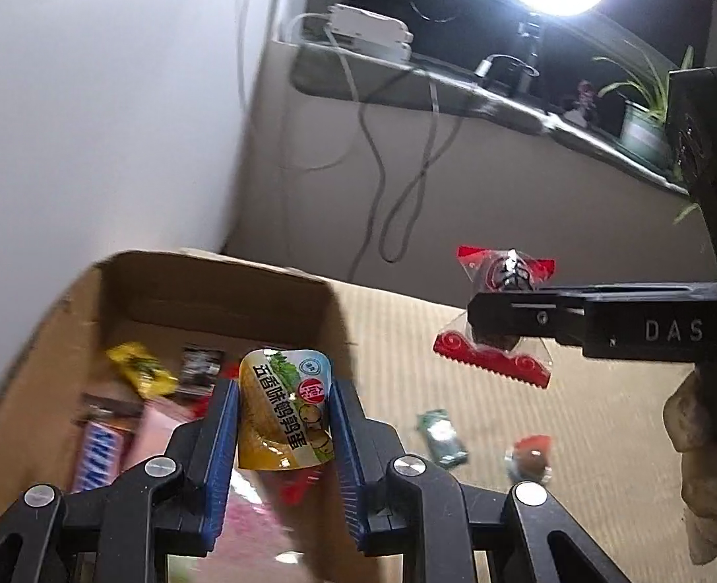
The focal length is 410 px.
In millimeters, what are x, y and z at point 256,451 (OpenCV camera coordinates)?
(-29, 48, 110)

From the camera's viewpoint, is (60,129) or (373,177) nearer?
(60,129)

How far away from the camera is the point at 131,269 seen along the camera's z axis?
0.250 meters

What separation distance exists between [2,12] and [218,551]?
0.249 metres

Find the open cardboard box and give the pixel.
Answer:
(220,276)

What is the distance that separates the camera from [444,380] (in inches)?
12.71

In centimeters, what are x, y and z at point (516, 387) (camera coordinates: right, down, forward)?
(14.4, 8.5, 33.8)

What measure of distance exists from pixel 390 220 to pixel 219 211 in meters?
0.292

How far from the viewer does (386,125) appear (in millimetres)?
598

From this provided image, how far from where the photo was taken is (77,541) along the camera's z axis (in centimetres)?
5.4

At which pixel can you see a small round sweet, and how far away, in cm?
[530,455], 26.5 cm

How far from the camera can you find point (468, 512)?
71 millimetres

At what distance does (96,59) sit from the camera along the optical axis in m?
0.168

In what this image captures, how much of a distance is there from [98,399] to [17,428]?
7.2 cm

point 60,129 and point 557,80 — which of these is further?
point 557,80

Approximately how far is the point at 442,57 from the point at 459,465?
1429mm

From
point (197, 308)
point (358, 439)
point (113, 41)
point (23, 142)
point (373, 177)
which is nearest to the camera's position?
point (358, 439)

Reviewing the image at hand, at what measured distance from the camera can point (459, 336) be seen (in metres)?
0.183

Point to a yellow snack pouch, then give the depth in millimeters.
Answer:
[286,418], 114 millimeters

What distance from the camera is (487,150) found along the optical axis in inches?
24.00
